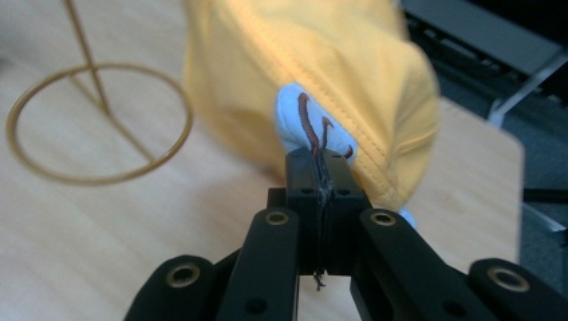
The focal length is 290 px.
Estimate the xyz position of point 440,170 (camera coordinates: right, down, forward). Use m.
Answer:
(0.190, 0.013, 0.351)

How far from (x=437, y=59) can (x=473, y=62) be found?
0.953ft

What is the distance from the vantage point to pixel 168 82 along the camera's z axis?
0.337 meters

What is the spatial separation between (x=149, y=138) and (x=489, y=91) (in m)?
1.978

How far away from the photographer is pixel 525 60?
1536 millimetres

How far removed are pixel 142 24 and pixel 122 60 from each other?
8.0cm

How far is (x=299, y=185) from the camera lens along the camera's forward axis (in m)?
0.084

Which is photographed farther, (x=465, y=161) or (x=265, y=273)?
(x=465, y=161)

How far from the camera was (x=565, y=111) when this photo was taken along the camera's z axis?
5.813ft

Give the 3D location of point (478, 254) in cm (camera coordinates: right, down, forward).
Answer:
(19.9, 9.7, 29.4)

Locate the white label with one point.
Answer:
(304, 127)

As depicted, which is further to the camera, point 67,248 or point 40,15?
point 40,15

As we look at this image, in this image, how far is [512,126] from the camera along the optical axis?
155.5cm

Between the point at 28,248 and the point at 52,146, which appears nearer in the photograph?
the point at 28,248

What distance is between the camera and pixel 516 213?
1.112ft

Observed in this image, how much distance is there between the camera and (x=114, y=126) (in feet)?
0.942

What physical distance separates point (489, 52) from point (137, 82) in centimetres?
184.0

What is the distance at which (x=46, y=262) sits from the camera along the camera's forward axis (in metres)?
0.209
